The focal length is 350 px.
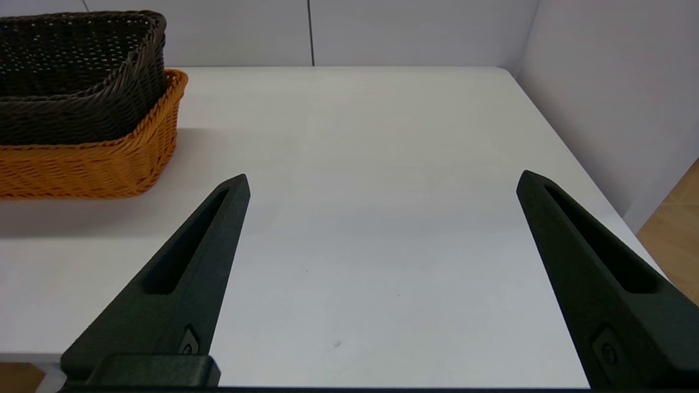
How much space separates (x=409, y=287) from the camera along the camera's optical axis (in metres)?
0.318

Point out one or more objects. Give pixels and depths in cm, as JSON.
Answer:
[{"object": "dark brown basket", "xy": [76, 76], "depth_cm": 47.8}]

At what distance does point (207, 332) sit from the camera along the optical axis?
8.7cm

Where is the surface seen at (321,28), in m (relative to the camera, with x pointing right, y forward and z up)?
(-0.055, 0.666, 0.322)

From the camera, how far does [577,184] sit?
0.425 metres

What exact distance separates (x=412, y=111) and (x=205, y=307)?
20.85 inches

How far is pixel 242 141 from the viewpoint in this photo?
509 millimetres

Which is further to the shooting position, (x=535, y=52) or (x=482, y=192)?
(x=535, y=52)

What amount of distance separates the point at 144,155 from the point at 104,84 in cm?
8.2

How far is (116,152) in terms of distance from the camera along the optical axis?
36.0 centimetres

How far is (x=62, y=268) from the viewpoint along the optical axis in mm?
339

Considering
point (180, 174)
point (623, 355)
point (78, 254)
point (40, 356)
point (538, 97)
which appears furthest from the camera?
point (538, 97)

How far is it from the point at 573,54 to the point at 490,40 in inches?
7.29

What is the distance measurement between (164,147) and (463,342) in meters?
0.408

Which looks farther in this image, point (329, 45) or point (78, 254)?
point (329, 45)

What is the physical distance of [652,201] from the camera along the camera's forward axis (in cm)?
40.5

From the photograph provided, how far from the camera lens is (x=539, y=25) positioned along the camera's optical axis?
0.628 meters

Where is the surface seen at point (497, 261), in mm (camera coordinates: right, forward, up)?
(142, 339, -61)
